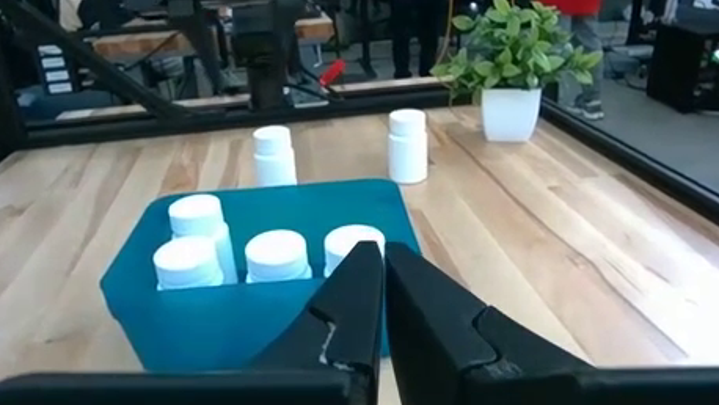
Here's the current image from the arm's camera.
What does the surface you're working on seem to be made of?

It seems to be made of light-coloured wood.

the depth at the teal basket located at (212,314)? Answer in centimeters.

28.2

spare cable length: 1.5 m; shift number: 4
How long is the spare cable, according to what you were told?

1.5 m

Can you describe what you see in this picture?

My black gripper is over a wooden tabletop with a teal bin holding four white bottles, two more white bottles standing behind it, and a potted plant further back.

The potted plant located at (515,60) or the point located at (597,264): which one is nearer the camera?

point located at (597,264)

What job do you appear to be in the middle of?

Putting white bottles into a bin, or taking them out

